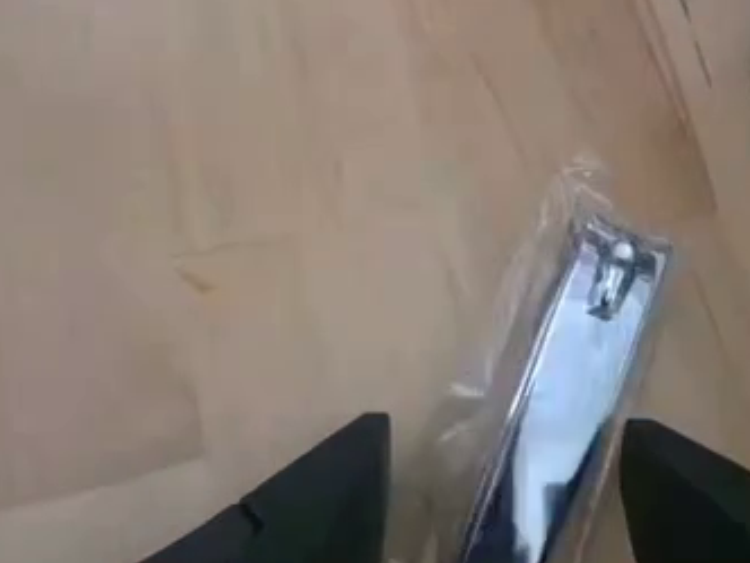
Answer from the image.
Measure the gap from the fingertips to the wrapped nail clipper located at [550, 451]. (Unit: inches) Number only. 0.2
